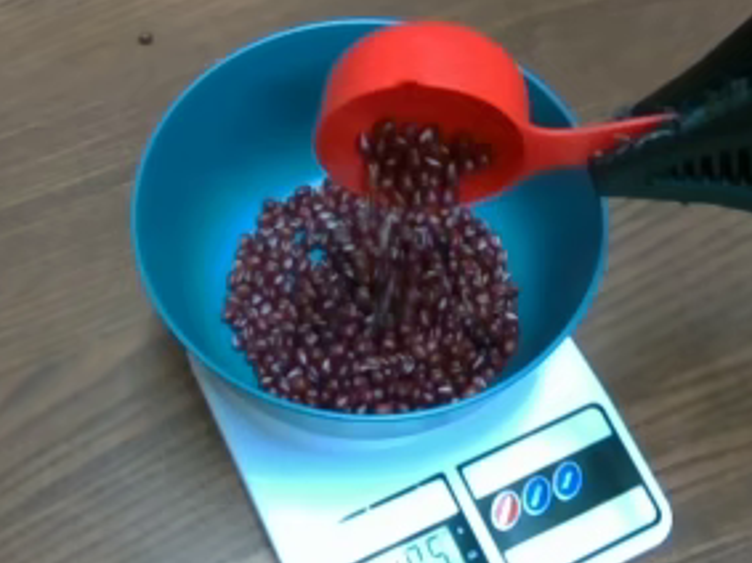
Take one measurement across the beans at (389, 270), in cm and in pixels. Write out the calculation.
Actual span ≈ 11.7 cm
Edge pixels: (224, 309), (501, 245)
Span in the image = √((501 − 224)² + (309 − 245)²) = 284 px
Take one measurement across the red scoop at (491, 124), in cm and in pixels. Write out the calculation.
Actual span ≈ 4.6 cm
Edge pixels: (486, 194), (497, 45)
Span in the image = √((497 − 486)² + (194 − 45)²) = 149 px
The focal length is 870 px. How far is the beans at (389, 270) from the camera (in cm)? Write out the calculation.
Depth = focal length × actual span / span in the image = 870 × 11.7 / 284 = 35.8 cm
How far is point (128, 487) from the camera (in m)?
0.369
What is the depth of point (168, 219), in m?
0.321
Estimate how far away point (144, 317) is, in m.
0.401
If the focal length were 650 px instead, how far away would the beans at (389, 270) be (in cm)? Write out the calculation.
Depth = focal length × actual span / span in the image = 650 × 11.7 / 284 = 26.8 cm
